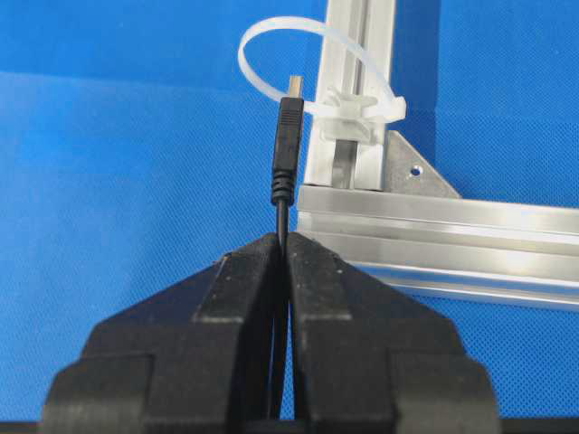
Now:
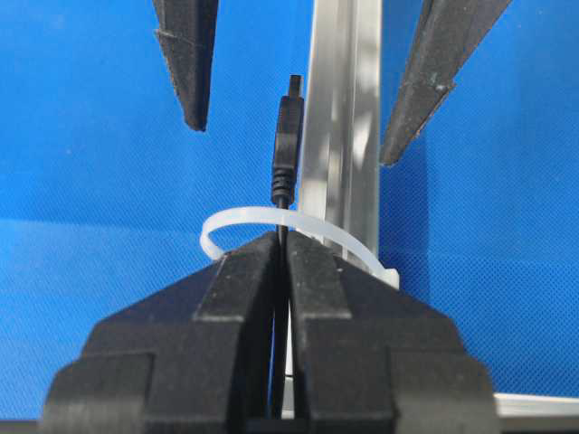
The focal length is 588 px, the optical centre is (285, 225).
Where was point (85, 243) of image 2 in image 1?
[134, 100]
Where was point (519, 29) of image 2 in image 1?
out of view
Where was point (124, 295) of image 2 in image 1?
[167, 141]
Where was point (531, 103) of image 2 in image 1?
out of view
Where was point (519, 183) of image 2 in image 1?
[521, 55]
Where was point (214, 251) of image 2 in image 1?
[249, 71]
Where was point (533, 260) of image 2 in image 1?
[529, 117]
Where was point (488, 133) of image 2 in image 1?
[496, 14]
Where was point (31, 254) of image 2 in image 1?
[87, 108]
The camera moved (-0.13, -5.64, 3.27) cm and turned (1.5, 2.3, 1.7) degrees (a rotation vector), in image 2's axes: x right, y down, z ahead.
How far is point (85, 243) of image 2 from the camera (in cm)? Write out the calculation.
In image 1: (134, 100)
Lens distortion: small
With the camera's turn undone = (134, 100) rotated by (-1.5, -2.3, -1.7) degrees = (106, 120)
Parallax in y = 120 - 243 = -123 px
Pixels from centre = 120 - 225 = -105 px
Depth = (focal length * move down - pixels from centre * move ahead) / parallax = (588 * (-5.64) - (-105) * 3.27) / (-123) = (-3316.32 - (-343.35)) / (-123) = -2972.97 / (-123) = 24.2 cm
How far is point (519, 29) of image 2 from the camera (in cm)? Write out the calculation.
In image 1: out of view, so can't triangulate
Depth ~ 27.7 cm
